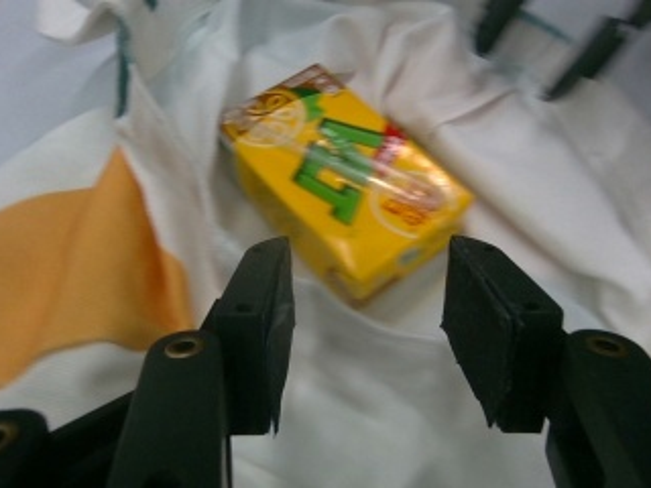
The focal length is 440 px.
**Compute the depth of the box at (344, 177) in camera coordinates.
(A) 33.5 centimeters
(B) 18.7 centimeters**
B

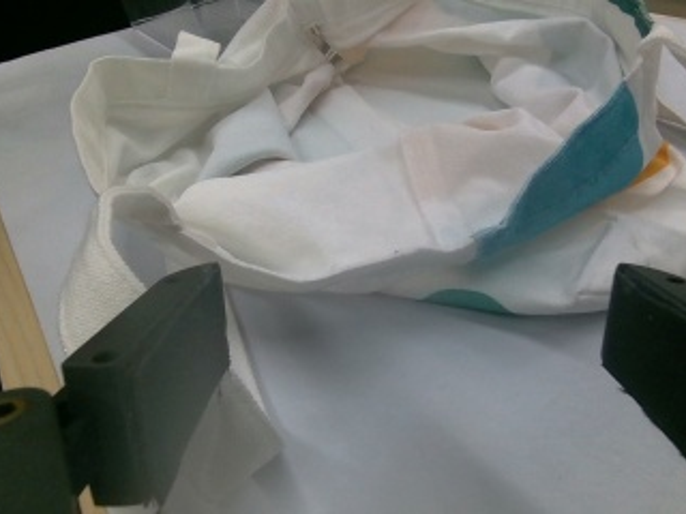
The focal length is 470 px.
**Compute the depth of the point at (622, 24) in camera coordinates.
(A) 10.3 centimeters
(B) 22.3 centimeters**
B

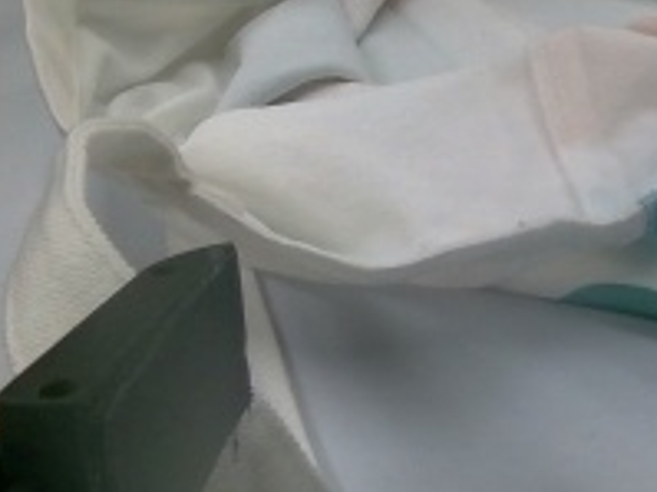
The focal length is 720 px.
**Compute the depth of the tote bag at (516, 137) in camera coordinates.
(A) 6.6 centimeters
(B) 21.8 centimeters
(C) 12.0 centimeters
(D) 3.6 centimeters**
B

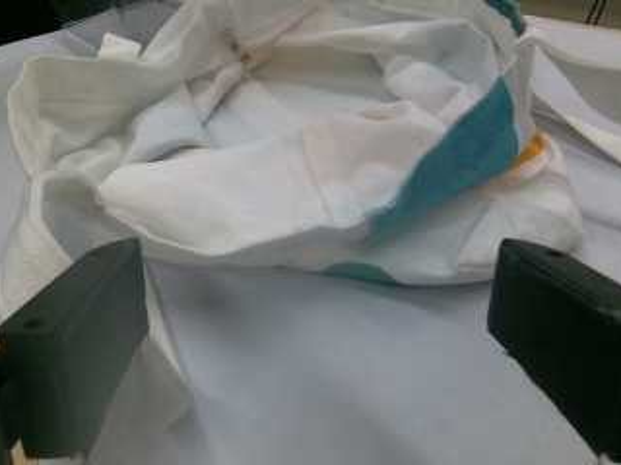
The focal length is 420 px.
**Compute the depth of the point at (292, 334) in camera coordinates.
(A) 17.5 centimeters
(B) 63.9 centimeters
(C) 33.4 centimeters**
A

